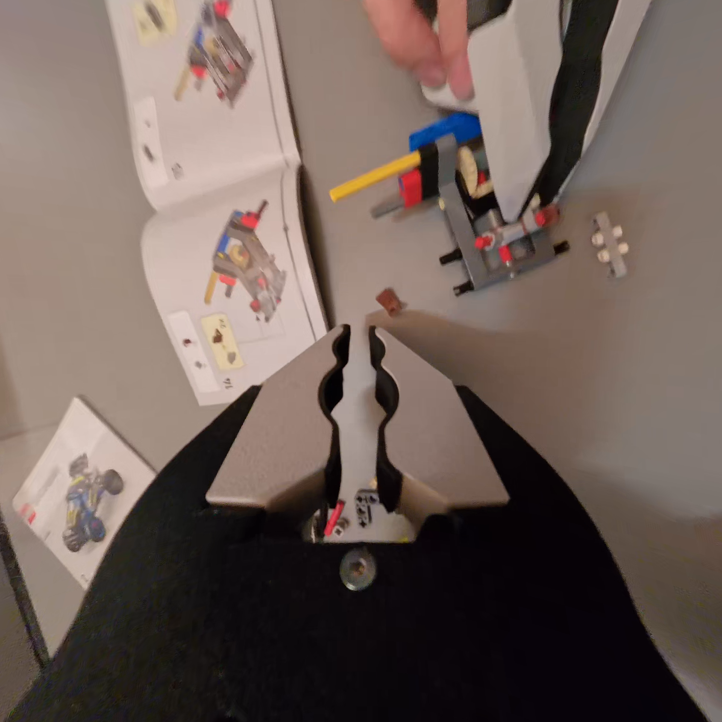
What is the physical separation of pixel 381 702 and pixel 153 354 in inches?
9.13

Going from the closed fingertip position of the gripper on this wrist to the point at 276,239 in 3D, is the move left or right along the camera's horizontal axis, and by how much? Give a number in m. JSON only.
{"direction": "left", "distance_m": 0.044}

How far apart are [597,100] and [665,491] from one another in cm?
17.3

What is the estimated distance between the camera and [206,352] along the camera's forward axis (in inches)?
7.46

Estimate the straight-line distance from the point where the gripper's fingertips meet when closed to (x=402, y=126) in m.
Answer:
0.11

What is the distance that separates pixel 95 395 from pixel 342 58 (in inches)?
10.80

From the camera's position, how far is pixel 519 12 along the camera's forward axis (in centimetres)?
8.3

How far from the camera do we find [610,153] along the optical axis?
0.447 feet

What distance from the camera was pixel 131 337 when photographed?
0.21m

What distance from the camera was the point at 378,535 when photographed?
0.19 meters

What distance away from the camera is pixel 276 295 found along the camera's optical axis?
16.7 centimetres

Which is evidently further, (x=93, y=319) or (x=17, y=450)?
(x=17, y=450)

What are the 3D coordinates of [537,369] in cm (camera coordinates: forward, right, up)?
(15.4, 9.0, -0.4)

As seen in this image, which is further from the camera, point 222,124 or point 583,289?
point 222,124

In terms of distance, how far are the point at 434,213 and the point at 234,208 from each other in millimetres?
109

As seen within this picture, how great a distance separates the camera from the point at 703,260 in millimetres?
133

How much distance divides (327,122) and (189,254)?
0.349 ft

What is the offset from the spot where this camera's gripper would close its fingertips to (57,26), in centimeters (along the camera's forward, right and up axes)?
(4.6, -19.9, 20.5)

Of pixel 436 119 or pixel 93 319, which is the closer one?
pixel 436 119

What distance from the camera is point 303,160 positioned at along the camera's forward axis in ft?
0.56

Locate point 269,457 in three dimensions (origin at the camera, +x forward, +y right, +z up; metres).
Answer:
(0.073, -0.022, -0.023)

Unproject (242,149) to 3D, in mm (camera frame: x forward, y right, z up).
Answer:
(174, -68, 121)

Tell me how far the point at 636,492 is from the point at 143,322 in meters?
0.31

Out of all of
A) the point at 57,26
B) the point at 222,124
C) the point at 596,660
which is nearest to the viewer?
the point at 596,660

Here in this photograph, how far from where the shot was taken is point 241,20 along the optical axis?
16.8cm

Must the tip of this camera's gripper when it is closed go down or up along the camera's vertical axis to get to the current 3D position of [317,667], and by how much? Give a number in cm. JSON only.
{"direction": "down", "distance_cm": 5.5}

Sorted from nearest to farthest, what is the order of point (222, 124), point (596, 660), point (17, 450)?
point (596, 660)
point (222, 124)
point (17, 450)
